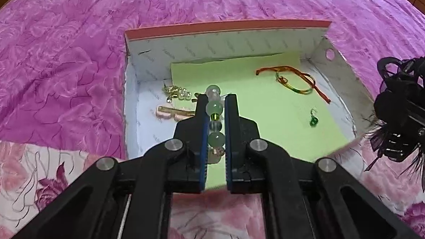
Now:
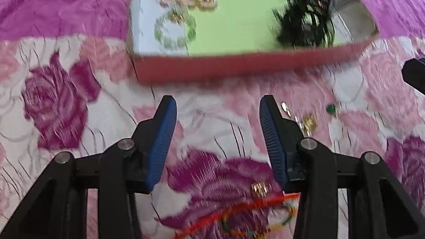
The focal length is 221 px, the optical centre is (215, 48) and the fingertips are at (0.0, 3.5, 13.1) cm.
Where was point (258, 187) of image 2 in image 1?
out of view
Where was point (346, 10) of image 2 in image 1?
[347, 93]
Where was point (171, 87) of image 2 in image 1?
[174, 207]
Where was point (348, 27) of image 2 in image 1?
[350, 111]
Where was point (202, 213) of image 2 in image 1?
out of view
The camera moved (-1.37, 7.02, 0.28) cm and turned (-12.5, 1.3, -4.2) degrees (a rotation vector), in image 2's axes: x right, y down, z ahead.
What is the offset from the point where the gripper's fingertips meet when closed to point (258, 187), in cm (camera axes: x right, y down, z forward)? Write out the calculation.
Same point in image 1: out of view, so can't triangulate
Depth by eye ≈ 14.3 cm
Right of the camera ≈ 3.3 cm
Down from the camera ≈ 10.7 cm
Offset = (right, down, depth) - fingertips = (3.3, 10.7, 14.3) - (0.0, 3.5, 13.1) = (3.3, 7.2, 1.2) cm
Between the fingers? no
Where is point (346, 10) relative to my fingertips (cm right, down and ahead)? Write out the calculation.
Same point in image 1: (347, 93)
Lens distortion: too large to triangulate
Depth by eye ≈ 27.5 cm
Right of the camera ≈ 18.9 cm
Down from the camera ≈ -5.4 cm
Offset = (right, down, depth) - fingertips = (18.9, -5.4, 27.5) - (0.0, 3.5, 13.1) = (18.9, -8.9, 14.4) cm
Between the fingers? no
